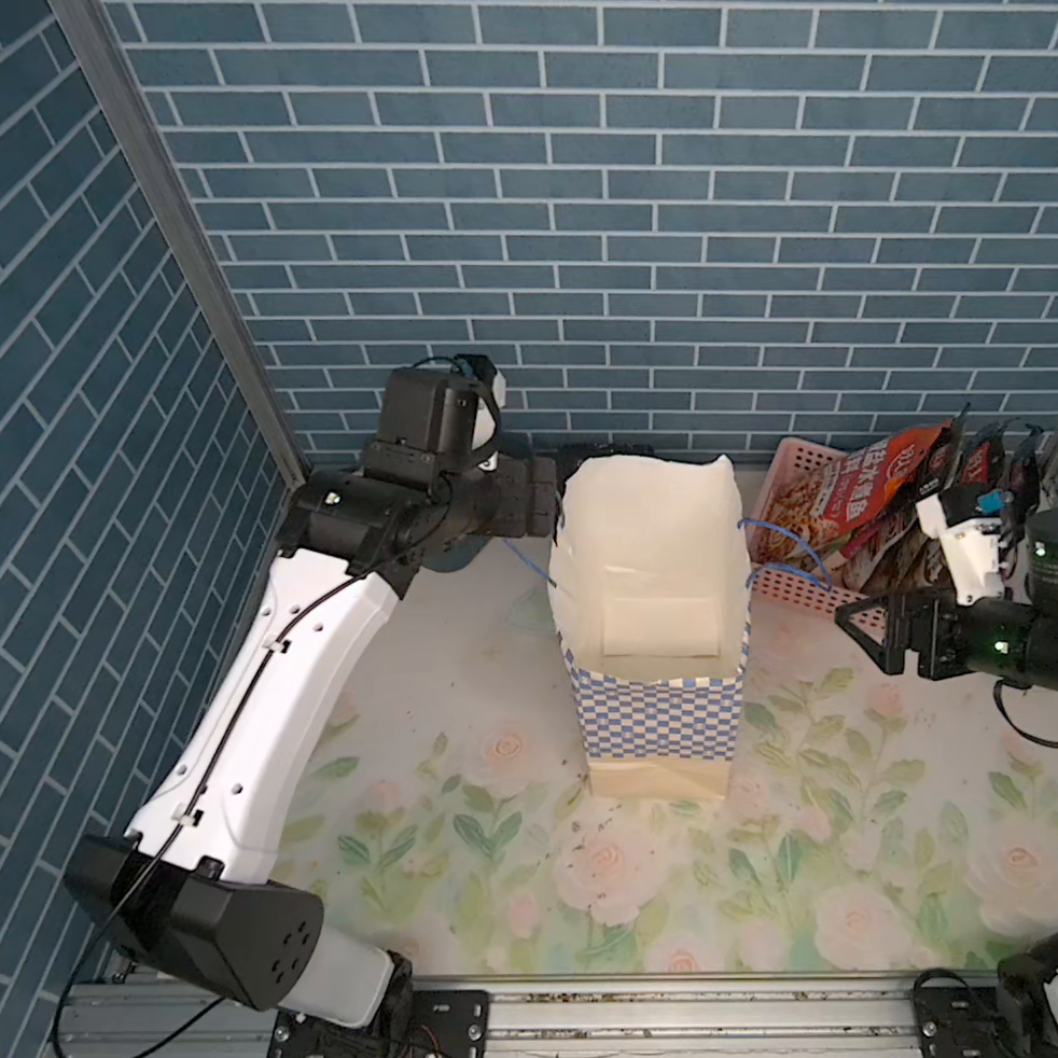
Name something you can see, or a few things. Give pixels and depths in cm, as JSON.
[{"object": "aluminium corner frame post", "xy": [168, 195], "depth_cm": 90.7}]
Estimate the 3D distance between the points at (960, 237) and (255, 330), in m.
0.930
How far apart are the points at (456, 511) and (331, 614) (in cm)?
13.9
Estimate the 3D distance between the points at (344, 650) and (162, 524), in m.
0.607
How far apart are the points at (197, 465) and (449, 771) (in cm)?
50.5
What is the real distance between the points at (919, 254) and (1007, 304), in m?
0.156
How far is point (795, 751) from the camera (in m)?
0.944
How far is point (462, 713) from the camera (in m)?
0.977
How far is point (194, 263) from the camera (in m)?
0.975
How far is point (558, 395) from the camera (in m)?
1.172
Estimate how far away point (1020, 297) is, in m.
1.045
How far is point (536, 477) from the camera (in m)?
0.674
